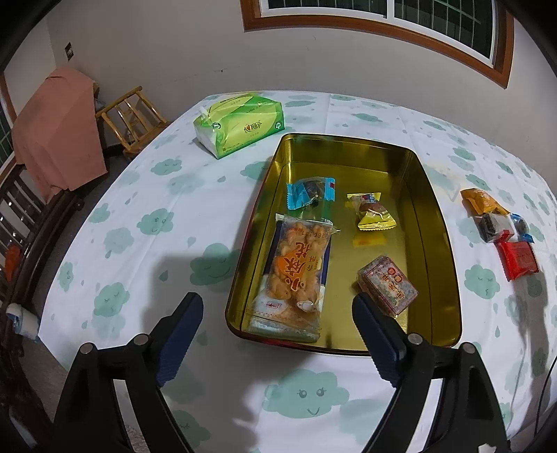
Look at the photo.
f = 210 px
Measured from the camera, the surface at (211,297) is 0.190 metres away.
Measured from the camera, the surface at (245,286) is 0.163 metres away.
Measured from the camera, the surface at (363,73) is 0.809 metres away.
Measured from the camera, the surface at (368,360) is 0.145 metres away.
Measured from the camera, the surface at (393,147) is 0.227 metres away.
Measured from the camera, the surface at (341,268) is 0.195 metres away.
